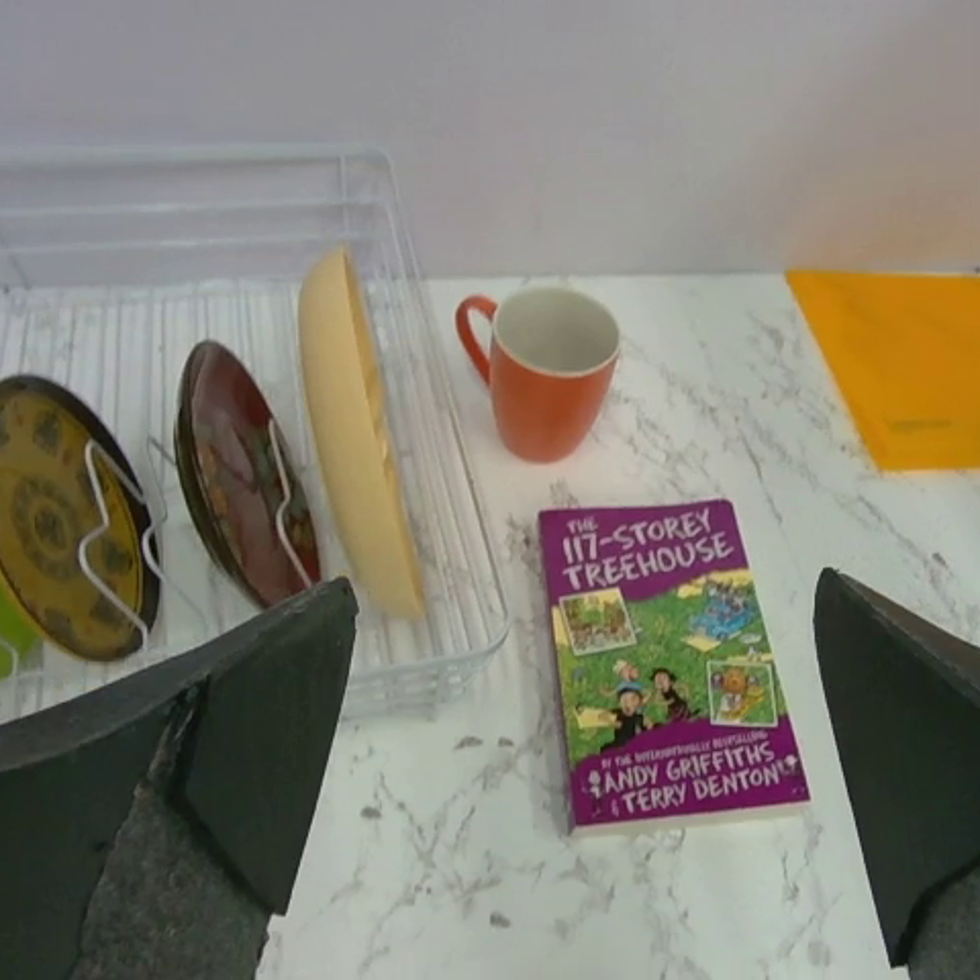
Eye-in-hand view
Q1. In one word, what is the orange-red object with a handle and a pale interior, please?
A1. Mug

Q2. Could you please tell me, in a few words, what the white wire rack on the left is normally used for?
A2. Holding and drying dishes

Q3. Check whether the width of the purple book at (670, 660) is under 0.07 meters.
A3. no

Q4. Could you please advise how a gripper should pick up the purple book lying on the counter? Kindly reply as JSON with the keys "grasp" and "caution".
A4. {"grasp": "close the fingers on its two long side edges, holding the cover and pages together", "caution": "grip gently so the cover does not bend, and keep it clear of the other items nearby"}

